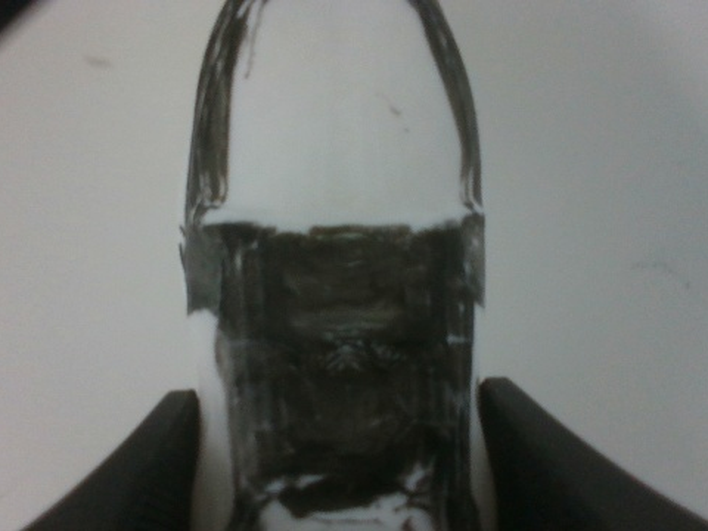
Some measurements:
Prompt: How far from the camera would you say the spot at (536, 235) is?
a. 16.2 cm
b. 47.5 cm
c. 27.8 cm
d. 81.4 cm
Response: a.

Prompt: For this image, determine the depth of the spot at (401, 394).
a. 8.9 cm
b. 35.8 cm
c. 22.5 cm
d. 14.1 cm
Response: a.

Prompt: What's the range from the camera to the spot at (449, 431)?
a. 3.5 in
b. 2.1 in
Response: a.

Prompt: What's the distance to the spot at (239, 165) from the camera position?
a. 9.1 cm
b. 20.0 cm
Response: a.

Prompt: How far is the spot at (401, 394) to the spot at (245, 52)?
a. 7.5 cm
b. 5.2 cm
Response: b.

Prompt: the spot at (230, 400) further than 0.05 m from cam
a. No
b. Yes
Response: b.

